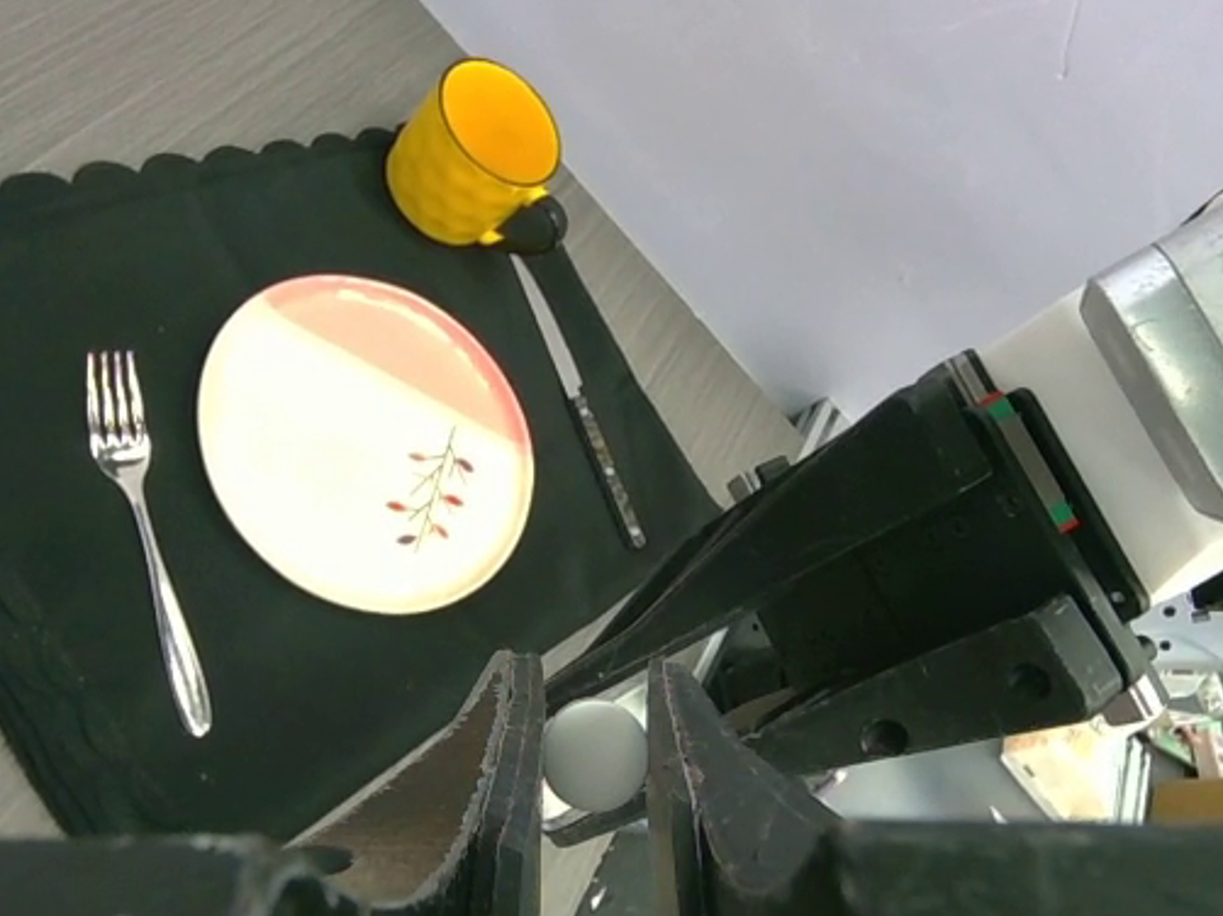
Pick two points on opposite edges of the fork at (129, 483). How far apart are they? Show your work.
Physical size: about 19.4 cm
Edges: (100, 351), (183, 722)
Apparent size = sqrt((183 - 100)^2 + (722 - 351)^2) = 380 px
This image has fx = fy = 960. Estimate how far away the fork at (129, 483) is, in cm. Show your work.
Distance from the camera = focal length * physical size / apparent size = 960 * 19.4 / 380 = 49.0 cm
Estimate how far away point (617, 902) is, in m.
0.60
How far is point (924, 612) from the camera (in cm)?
20.9
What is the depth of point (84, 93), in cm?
52.4
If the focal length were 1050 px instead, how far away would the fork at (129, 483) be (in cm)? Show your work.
Distance from the camera = focal length * physical size / apparent size = 1050 * 19.4 / 380 = 53.6 cm
